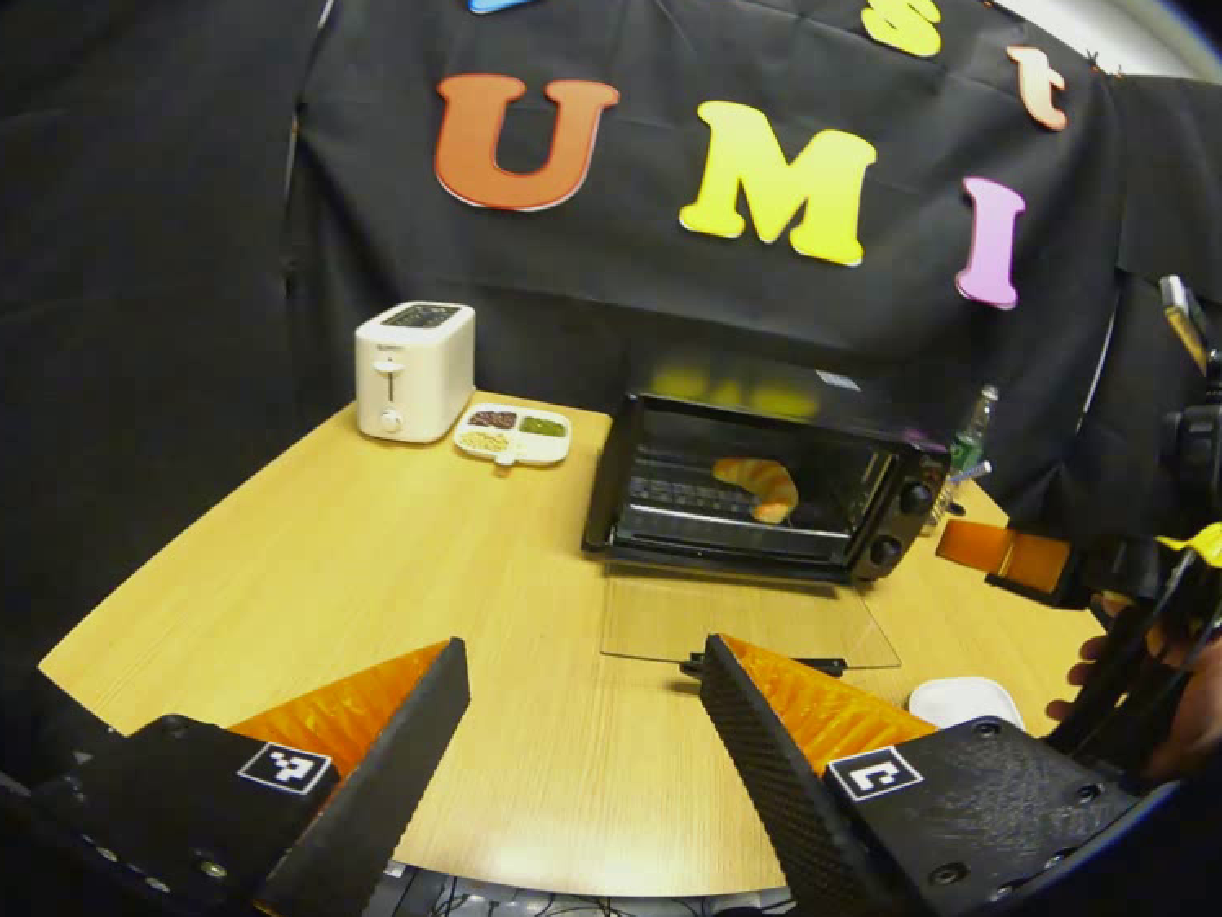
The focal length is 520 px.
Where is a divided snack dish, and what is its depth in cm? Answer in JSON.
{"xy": [513, 434], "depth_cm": 63.7}
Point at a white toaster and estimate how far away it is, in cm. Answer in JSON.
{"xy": [413, 371], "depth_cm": 55.1}
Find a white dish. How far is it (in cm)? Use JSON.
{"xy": [965, 702], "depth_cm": 29.8}
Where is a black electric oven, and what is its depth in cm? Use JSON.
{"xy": [761, 482], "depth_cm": 50.7}
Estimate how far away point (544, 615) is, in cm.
38.2
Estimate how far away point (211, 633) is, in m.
0.277
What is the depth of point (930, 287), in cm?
77.6
